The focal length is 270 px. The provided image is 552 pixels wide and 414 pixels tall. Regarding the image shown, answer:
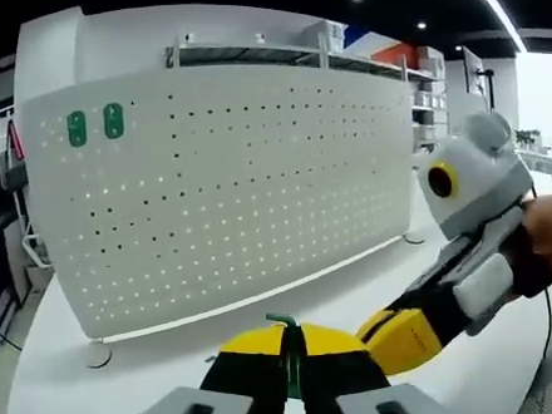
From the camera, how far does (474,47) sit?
3.394 metres

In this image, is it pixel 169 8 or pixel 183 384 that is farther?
pixel 169 8

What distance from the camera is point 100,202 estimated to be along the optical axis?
28.8 centimetres

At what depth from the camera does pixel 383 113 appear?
1.561 feet

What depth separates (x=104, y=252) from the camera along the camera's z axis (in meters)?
0.303

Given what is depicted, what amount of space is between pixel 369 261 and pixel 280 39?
310.1 cm

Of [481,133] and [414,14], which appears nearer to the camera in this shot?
[481,133]

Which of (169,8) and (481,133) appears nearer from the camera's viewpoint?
(481,133)

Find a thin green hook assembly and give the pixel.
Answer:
(292, 376)

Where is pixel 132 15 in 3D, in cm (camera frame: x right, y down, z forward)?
(-153.9, -197.6, 192.6)

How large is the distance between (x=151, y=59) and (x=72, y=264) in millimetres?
2650

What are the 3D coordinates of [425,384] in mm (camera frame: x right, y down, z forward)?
(169, 207, 218)

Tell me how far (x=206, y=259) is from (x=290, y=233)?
0.143 meters

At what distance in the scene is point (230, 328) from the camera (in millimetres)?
369

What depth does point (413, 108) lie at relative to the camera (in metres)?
3.375

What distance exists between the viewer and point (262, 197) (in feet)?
1.301

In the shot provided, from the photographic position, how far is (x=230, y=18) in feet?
7.942
